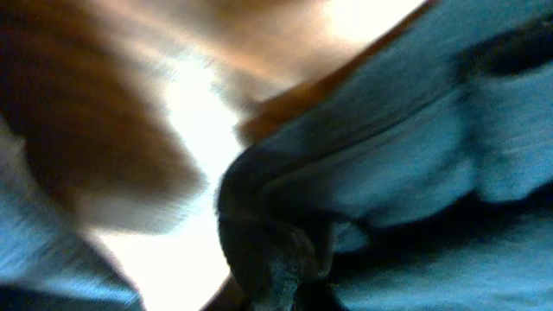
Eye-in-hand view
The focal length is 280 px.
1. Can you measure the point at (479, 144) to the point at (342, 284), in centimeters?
7.8 centimeters
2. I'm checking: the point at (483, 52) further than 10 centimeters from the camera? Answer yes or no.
no
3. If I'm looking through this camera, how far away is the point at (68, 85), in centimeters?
6.4 centimeters
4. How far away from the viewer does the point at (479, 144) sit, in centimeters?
9.1 centimeters
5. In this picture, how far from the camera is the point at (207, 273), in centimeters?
12.6 centimeters
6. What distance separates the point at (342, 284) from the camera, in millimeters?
123 millimeters
